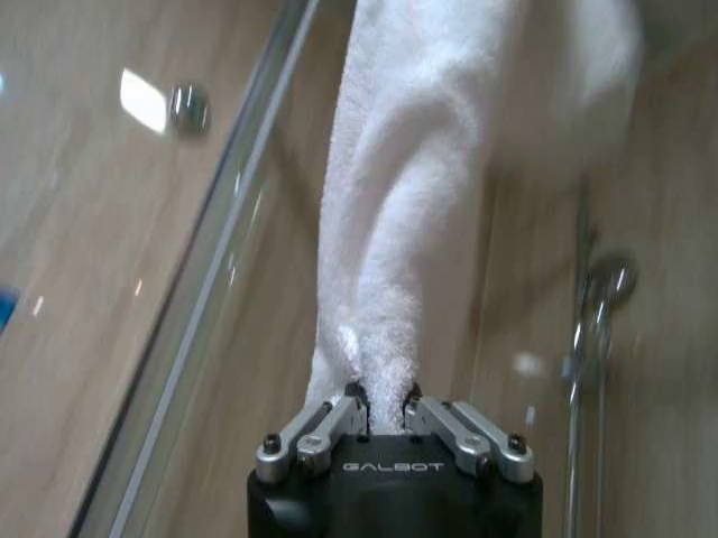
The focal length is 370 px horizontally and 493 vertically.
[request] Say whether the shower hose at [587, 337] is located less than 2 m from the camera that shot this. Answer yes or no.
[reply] yes
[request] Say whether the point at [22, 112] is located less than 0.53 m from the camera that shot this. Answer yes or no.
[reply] no
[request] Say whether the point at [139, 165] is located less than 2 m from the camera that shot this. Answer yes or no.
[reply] yes
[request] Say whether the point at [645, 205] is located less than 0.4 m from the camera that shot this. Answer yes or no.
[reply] no
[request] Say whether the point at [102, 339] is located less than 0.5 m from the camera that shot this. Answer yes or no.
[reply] no
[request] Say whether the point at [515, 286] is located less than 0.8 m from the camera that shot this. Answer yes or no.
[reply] no
